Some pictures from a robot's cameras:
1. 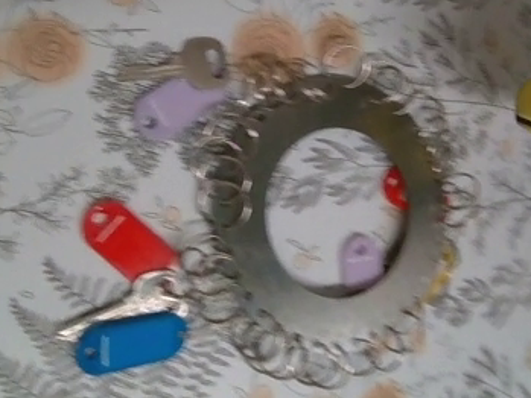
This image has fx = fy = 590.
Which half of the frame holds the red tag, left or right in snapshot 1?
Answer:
Left.
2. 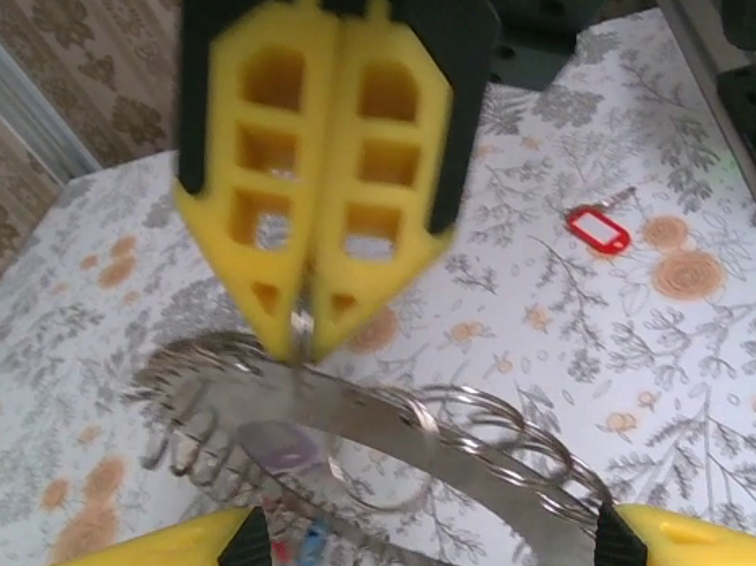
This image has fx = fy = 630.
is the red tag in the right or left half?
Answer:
Right.
